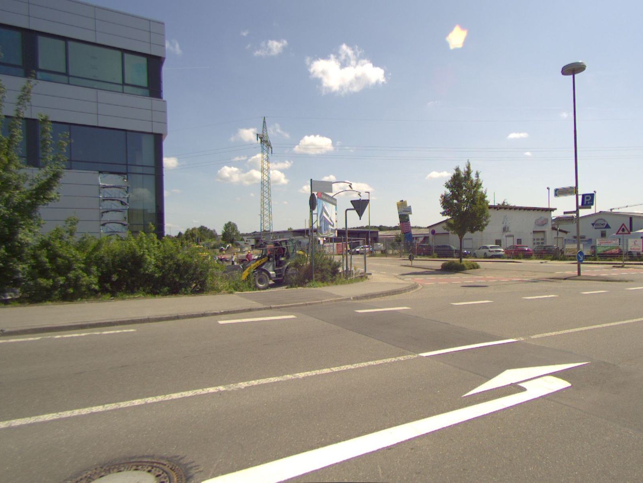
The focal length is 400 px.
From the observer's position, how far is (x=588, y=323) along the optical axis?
7166 millimetres

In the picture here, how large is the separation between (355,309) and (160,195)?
18880mm

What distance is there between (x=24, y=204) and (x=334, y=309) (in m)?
7.21

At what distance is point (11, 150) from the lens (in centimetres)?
888

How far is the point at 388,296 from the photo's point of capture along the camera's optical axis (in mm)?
10888

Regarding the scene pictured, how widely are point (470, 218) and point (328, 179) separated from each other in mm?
15746

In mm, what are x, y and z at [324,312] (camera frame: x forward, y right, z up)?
(8138, 80, -1406)

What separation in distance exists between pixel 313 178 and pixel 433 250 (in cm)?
3036

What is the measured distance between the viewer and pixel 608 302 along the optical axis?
32.0 feet

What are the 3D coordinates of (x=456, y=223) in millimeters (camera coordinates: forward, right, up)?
(26474, 9249, 1199)

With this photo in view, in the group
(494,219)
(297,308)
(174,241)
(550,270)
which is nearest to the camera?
(297,308)

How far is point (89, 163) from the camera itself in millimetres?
22267

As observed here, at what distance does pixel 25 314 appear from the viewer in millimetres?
7272

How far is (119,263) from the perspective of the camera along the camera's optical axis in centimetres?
1007

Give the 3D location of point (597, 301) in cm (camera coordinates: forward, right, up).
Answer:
(993, 725, -151)

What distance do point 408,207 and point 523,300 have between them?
154 feet

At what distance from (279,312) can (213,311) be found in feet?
4.29

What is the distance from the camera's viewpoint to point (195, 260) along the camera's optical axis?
1095 centimetres

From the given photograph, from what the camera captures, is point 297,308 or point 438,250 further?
point 438,250

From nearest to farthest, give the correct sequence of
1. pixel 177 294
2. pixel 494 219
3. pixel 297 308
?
pixel 297 308 < pixel 177 294 < pixel 494 219

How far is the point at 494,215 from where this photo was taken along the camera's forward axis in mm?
46794

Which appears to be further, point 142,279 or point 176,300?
point 142,279

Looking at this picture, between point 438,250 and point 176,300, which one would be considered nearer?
point 176,300
